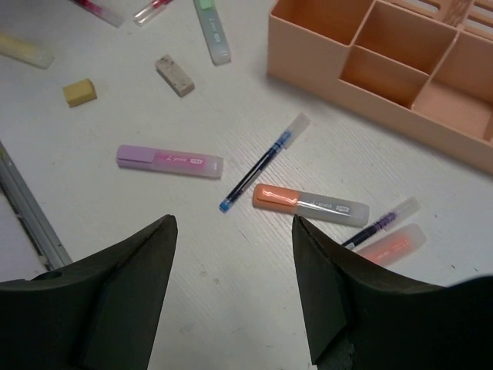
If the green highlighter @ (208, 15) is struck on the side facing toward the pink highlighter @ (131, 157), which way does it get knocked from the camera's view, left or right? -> right
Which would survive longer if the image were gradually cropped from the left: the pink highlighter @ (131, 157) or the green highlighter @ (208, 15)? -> the green highlighter
